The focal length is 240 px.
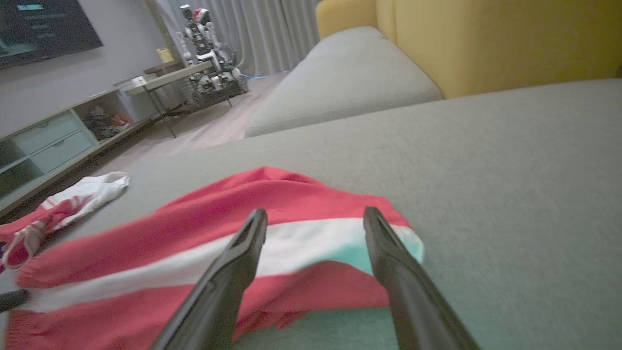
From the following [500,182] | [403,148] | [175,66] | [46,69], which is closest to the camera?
[500,182]

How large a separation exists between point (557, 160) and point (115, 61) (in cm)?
320.2

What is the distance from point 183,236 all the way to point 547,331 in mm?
250

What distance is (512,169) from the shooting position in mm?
218

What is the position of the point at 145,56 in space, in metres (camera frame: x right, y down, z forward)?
(-1.844, -1.310, 2.626)

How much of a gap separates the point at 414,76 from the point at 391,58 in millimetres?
223

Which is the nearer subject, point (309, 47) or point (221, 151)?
point (221, 151)

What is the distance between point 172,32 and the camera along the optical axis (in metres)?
2.831

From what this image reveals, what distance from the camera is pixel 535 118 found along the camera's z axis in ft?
0.908

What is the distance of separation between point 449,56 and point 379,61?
1.049ft

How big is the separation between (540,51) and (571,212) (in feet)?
1.354

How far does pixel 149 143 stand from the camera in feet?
6.889

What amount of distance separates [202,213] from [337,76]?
69.1cm

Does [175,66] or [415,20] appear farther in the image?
[175,66]

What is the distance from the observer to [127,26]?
2460mm

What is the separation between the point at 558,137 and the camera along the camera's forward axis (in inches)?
9.36

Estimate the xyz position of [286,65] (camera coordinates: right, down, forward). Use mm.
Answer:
(-336, -1494, 3323)

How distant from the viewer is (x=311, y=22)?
2997mm

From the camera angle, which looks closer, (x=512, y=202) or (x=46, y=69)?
(x=512, y=202)

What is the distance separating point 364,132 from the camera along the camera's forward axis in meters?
0.349

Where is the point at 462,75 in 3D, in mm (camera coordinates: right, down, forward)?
(317, -208, 505)

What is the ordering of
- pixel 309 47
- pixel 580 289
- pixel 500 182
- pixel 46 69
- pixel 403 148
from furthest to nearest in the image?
pixel 309 47 → pixel 46 69 → pixel 403 148 → pixel 500 182 → pixel 580 289

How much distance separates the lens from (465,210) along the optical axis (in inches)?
7.71
